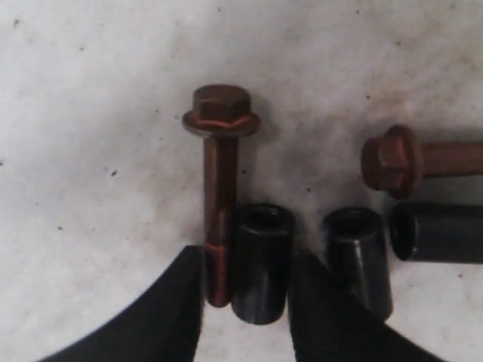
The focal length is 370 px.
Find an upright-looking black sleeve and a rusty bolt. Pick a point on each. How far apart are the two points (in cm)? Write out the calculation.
Upright-looking black sleeve: pixel (262, 261), depth: about 10.7 cm
Rusty bolt: pixel (219, 189), depth: about 10.5 cm
Difference across the image: about 2.4 cm
Depth difference = 10.7 - 10.5 = 0.2 cm
Total distance = sqrt(difference across the image^2 + depth difference^2) = sqrt(2.4^2 + 0.2^2) = 2.4 cm
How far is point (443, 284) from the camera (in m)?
0.131
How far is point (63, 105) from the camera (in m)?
0.107
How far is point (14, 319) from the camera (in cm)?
13.9
